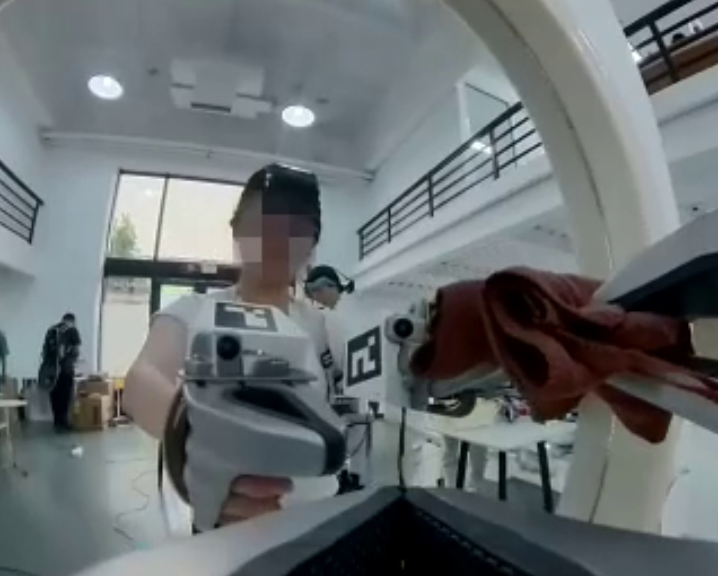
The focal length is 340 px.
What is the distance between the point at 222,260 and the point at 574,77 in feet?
22.062

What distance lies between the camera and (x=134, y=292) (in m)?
5.659

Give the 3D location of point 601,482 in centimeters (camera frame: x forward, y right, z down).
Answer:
(17.5, 16.3, 13.1)

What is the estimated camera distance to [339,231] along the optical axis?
6857 mm

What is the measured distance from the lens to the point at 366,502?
0.090 m

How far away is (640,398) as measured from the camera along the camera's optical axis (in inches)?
4.84

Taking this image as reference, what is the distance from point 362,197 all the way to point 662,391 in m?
7.163

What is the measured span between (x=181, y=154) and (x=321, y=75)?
3080 millimetres

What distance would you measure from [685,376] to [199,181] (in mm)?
7286

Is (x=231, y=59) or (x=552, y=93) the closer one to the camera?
(x=552, y=93)

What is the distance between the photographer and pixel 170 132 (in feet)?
18.412

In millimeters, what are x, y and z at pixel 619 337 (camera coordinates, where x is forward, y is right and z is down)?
(115, 106, 19)

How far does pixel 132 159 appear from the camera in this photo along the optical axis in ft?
18.624

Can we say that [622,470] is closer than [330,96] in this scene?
Yes

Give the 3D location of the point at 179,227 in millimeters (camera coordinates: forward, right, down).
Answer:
(6094, -3344, -1165)

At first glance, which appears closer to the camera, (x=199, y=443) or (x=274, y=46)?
(x=199, y=443)

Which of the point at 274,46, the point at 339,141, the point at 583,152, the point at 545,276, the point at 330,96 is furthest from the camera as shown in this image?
the point at 339,141

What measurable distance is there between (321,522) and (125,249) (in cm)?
703.1

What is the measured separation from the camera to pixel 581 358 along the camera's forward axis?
0.377 ft

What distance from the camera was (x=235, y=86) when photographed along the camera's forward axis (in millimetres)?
4958

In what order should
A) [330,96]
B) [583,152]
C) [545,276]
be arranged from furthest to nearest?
[330,96], [583,152], [545,276]

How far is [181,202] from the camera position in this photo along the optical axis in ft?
20.162

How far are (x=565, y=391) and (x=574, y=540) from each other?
68mm
